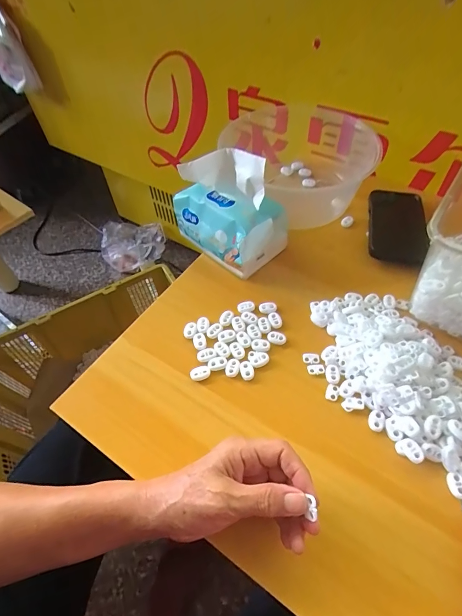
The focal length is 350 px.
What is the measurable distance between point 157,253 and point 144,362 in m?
0.787

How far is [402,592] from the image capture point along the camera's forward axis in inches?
10.88

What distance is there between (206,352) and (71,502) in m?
0.193

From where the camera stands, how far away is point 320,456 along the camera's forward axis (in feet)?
1.130

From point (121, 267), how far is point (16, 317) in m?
0.371

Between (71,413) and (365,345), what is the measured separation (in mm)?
335

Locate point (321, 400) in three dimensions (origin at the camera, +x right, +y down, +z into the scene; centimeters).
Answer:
(9.8, 10.0, 37.5)

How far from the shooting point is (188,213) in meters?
0.488

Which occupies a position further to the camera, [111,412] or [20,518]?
[111,412]

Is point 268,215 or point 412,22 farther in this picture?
point 412,22

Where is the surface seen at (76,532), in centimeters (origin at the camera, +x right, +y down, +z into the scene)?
(-12.4, 18.0, 27.9)

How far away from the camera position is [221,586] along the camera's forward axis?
69.7 cm

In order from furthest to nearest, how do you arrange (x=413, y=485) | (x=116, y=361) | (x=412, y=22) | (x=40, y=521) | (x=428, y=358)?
(x=412, y=22) > (x=116, y=361) > (x=428, y=358) > (x=413, y=485) > (x=40, y=521)

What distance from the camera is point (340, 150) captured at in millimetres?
604

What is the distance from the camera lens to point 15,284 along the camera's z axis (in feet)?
4.027

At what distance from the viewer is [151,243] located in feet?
3.759

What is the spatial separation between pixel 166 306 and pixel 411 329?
1.009ft

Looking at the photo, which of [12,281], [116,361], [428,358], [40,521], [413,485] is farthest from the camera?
[12,281]

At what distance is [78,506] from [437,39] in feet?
3.837

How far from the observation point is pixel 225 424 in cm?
36.5

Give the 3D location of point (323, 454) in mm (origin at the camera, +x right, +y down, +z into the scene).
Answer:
(92, 146, 345)

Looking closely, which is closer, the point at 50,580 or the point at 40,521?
the point at 40,521

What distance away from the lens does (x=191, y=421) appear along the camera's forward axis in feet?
1.219
